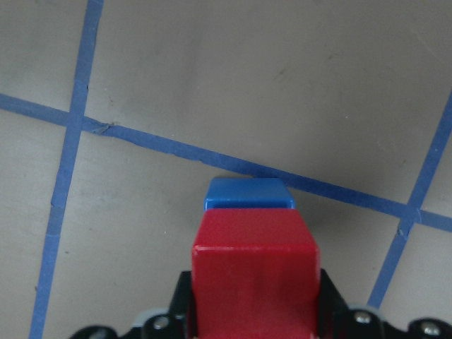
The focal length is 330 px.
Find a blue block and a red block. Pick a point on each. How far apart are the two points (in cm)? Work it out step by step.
Blue block: at (248, 194), depth ≈ 18.7 cm
Red block: at (254, 276), depth ≈ 13.1 cm
Offset in the image plane ≈ 2.9 cm
Depth offset = 18.7 - 13.1 = 5.6 cm
Total distance = √(offset in the image plane² + depth offset²) = √(2.9² + 5.6²) = 6.3 cm
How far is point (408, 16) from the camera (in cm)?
20.3
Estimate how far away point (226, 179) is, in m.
0.220
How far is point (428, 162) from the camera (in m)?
0.221
